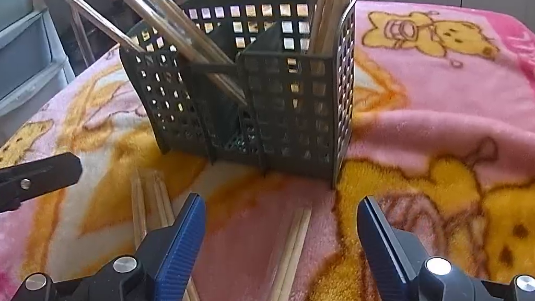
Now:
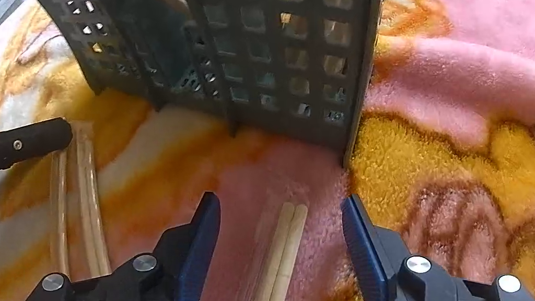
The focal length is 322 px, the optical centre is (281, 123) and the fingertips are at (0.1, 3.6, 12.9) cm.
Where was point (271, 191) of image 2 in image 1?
[288, 205]
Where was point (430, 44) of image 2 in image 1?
[389, 114]
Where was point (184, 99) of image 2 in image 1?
[231, 154]
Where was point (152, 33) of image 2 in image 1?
[213, 110]
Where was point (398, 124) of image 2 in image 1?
[367, 164]
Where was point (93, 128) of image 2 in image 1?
[165, 174]
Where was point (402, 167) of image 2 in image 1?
[369, 187]
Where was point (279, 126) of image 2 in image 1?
[293, 168]
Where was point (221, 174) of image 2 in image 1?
[257, 198]
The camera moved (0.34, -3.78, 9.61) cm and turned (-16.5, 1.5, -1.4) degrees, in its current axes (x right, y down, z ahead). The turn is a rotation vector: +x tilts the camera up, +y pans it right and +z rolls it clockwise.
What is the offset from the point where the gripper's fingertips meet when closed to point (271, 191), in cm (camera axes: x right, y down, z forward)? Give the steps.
Match in image 1: (288, 205)
Lens distortion: small
Without the rotation = (288, 205) rotated by (16.5, -1.5, 1.4) degrees = (279, 111)
Disparity in y = 111 − 191 = -80 px
Pixels from centre = 111 − 123 = -12 px
Depth = (focal length × move down − pixels from centre × move ahead) ÷ disparity = (322 × (-3.78) − (-12) × 9.61) ÷ (-80) = (-1217.16 − (-115.32)) ÷ (-80) = -1101.84 ÷ (-80) = 13.8 cm
Right of the camera = (x − centre x) × depth ÷ focal length = (271 − 281) × 13.8 ÷ 322 = -0.4 cm
Down from the camera = (y − centre y) × depth ÷ focal length = (191 − 123) × 13.8 ÷ 322 = 2.9 cm
Offset = (right, down, depth) − fingertips = (-0.4, 2.9, 13.8) − (0.1, 3.6, 12.9) = (-0.5, -0.7, 0.9) cm
Between the fingers? maybe
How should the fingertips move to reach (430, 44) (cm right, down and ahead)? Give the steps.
Match in image 1: (389, 114)
Lens distortion: too large to triangulate
Depth by eye ≈ 17.4 cm
Right of the camera ≈ 9.0 cm
Down from the camera ≈ -4.8 cm
Offset = (right, down, depth) − fingertips = (9.0, -4.8, 17.4) − (0.1, 3.6, 12.9) = (8.9, -8.4, 4.5) cm
Between the fingers? no
